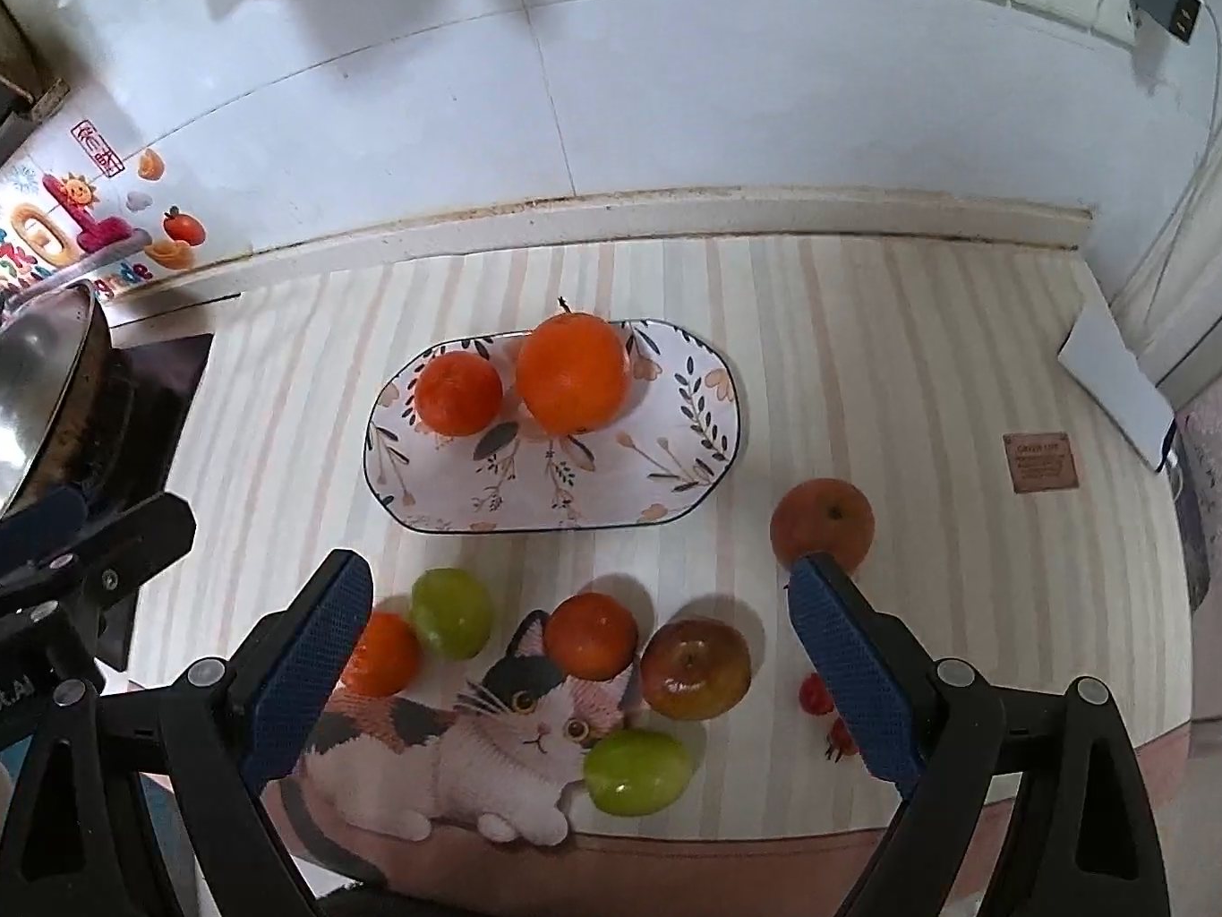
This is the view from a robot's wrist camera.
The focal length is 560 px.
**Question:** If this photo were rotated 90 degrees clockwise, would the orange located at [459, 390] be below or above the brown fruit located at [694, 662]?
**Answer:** above

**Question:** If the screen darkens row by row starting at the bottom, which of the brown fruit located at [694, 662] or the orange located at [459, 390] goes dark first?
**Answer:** the brown fruit

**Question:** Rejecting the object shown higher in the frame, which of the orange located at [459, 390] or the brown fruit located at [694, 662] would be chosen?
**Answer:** the brown fruit

